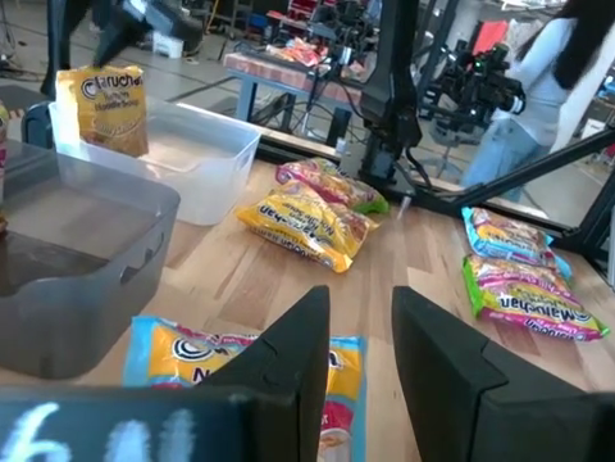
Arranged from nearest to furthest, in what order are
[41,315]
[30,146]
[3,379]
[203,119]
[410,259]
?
1. [41,315]
2. [3,379]
3. [30,146]
4. [410,259]
5. [203,119]

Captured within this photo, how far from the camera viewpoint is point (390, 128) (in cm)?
60.0

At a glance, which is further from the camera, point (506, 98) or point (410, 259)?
point (506, 98)

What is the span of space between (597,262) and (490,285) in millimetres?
337

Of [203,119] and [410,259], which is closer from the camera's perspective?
[410,259]

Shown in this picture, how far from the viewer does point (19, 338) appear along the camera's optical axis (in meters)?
0.237

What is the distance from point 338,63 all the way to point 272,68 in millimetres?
260

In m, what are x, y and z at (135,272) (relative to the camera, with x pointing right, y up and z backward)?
(-0.112, -0.027, -0.276)

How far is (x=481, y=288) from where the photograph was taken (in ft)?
1.445

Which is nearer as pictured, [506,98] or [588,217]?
[588,217]

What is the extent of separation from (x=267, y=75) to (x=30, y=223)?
1.395m

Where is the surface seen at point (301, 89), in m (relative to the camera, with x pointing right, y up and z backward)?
(-0.020, 0.555, -1.634)

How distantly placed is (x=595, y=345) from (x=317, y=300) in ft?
1.543

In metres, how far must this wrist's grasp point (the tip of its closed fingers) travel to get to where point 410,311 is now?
0.022

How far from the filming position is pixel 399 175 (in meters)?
0.680

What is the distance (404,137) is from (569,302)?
308 mm

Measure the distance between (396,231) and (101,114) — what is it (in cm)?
37.7

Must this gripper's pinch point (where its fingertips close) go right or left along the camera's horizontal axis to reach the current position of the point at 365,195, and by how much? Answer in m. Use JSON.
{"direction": "right", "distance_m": 0.064}

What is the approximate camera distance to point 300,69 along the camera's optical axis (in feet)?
5.502

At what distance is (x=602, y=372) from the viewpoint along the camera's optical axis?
15.42 inches

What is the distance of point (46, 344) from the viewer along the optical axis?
23.7cm

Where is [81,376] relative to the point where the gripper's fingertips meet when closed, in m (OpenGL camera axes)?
(-0.155, -0.070, -0.152)

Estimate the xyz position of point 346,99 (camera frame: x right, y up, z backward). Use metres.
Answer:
(0.151, 0.501, -1.581)

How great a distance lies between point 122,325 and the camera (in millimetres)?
292

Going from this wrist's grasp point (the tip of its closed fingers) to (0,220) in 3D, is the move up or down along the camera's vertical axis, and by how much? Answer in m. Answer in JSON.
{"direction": "up", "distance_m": 0.029}

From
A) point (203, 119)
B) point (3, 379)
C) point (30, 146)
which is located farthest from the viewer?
point (203, 119)

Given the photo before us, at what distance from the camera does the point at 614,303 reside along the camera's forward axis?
1.748ft
